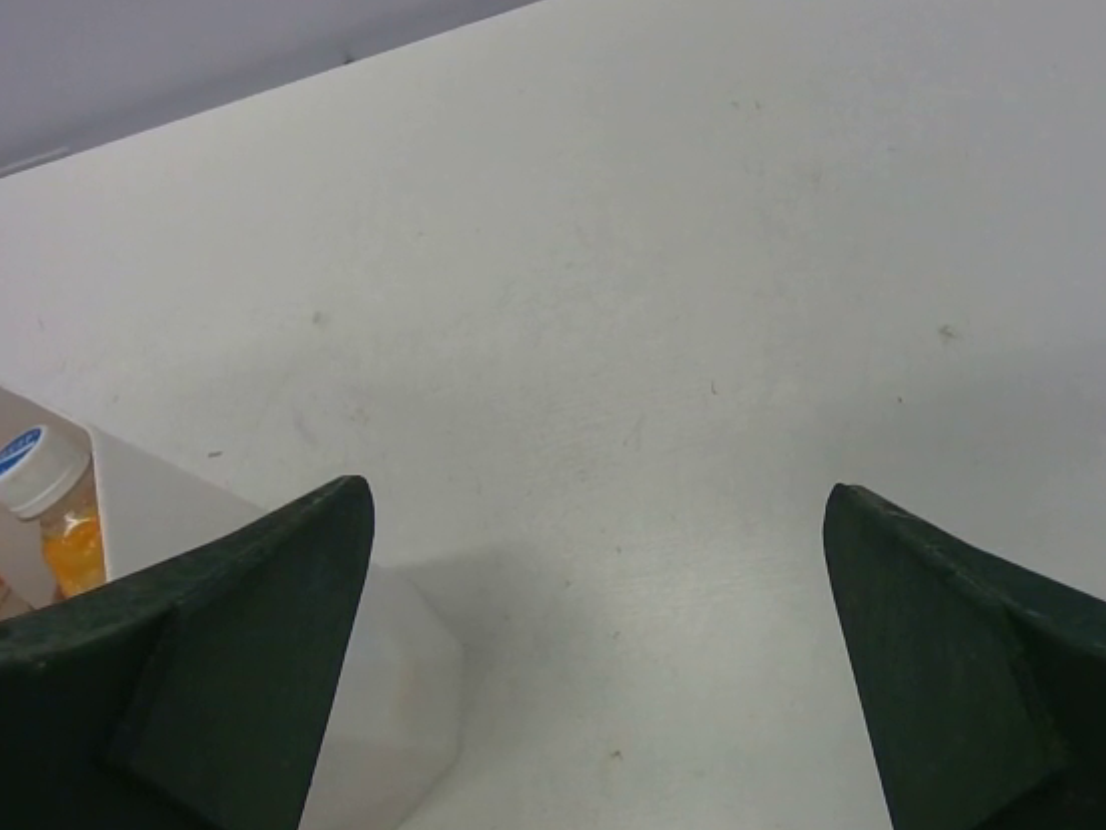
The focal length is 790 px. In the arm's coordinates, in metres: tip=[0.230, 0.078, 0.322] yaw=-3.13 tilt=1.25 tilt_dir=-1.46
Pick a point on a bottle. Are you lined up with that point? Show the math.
Bottle: pixel (41, 478)
Going straight down, the gripper lands at: (765, 638)
Offset right in the picture ~ -0.229 m
Offset up in the picture ~ 0.039 m
Picture right, in the arm's axes = (cos(yaw), sin(yaw)) = (cos(-3.13), sin(-3.13)) = (-1.000, -0.012)
Picture up, in the arm's axes = (-sin(yaw), cos(yaw)) = (0.012, -1.000)
Move = offset right * picture right + offset up * picture up = -0.229 * (-1.000, -0.012) + 0.039 * (0.012, -1.000) = (0.229, -0.036) m
New position = tip + move = (0.230, 0.078) + (0.229, -0.036) = (0.459, 0.042) m
Distance to move = sqrt(0.229**2 + (-0.036)**2) = 0.232 m
Lined up (within 0.02 m)? 0.232 >= 0.02, so no
